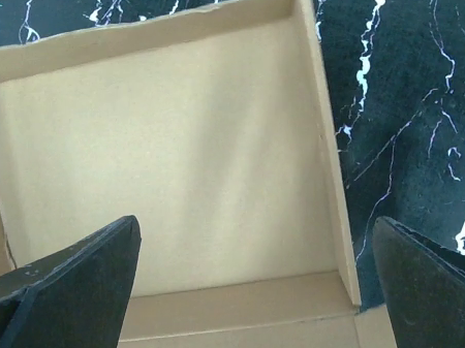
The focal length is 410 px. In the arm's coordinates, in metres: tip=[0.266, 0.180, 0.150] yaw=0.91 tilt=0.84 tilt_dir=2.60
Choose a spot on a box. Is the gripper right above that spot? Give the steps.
Box: pixel (187, 122)
Going straight down, the gripper lands at: (283, 192)
Offset right in the picture ≈ -0.067 m
Offset up in the picture ≈ 0.050 m
Picture right, in the arm's axes = (cos(yaw), sin(yaw)) = (cos(0.91), sin(0.91)) = (0.614, 0.790)
Picture up, in the arm's axes = (-sin(yaw), cos(yaw)) = (-0.790, 0.614)
Move = offset right × picture right + offset up × picture up = -0.067 × (0.614, 0.790) + 0.050 × (-0.790, 0.614) = (-0.081, -0.022) m
New position = tip + move = (0.266, 0.180) + (-0.081, -0.022) = (0.185, 0.158) m
Length of the move = √((-0.081)² + (-0.022)²) = 0.084 m
Lined up (within 0.02 m)? 0.084 ≥ 0.02, so no
